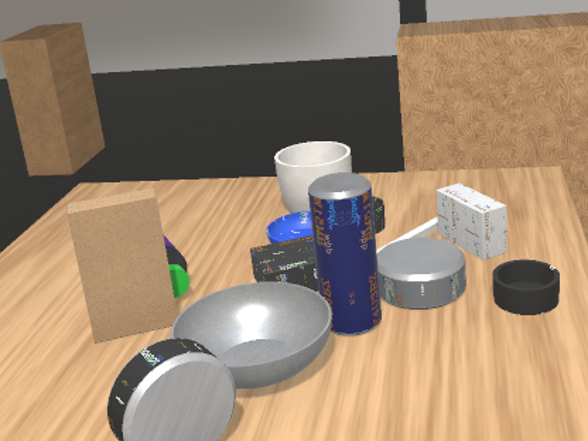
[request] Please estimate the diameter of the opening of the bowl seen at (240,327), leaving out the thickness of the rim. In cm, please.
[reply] 13 centimeters
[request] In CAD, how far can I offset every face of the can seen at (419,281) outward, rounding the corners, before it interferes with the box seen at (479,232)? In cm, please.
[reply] 4 centimeters
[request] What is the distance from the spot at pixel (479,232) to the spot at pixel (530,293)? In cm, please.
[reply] 12 centimeters
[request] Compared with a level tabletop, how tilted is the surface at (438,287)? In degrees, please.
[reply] 90°
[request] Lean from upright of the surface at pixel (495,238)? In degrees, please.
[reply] 0°
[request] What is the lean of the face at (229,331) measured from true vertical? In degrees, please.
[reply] 52°
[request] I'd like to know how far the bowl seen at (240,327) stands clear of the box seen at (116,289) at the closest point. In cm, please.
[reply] 4 centimeters
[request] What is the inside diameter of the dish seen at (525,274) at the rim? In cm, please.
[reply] 5 centimeters
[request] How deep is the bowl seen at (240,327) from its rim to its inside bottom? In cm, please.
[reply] 4 centimeters
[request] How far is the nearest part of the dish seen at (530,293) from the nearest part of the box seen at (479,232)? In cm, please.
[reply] 5 centimeters
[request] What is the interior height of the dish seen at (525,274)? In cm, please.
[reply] 2 centimeters
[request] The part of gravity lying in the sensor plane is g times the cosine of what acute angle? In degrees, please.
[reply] 23°
